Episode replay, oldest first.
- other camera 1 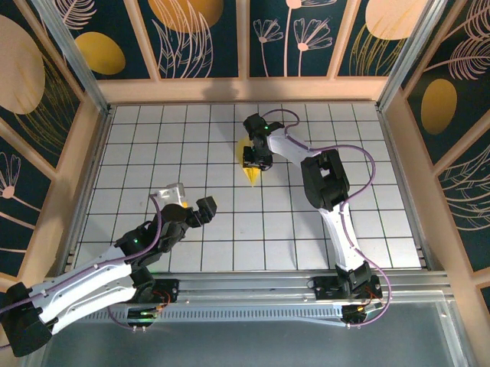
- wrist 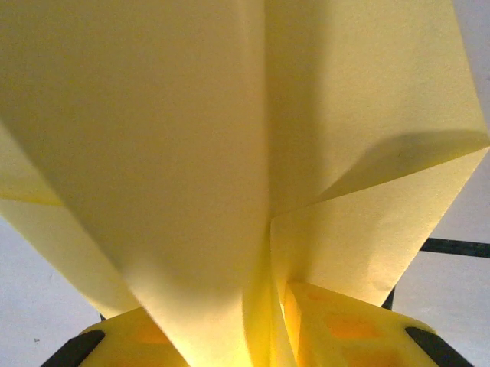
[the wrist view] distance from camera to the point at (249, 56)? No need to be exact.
Approx. 0.08m.
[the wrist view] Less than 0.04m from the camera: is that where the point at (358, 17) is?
No.
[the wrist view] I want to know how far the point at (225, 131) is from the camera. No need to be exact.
Approx. 0.08m.
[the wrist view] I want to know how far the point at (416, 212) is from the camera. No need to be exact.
Approx. 0.07m.
